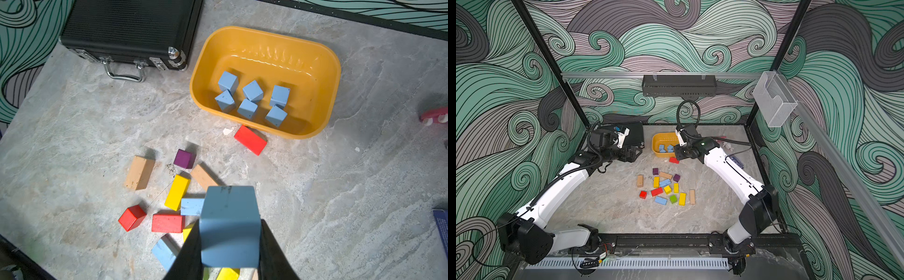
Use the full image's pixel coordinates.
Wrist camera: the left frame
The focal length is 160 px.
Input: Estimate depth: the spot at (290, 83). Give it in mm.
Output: 334mm or so.
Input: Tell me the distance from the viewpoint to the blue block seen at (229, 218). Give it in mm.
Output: The depth is 79mm.
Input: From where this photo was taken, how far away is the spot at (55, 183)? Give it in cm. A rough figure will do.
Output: It's roughly 36cm from the lens.
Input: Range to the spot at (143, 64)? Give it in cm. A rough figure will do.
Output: 37cm.
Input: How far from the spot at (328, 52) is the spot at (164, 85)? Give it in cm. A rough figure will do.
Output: Best guess: 34cm.
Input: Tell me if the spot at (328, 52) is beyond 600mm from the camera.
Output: No.
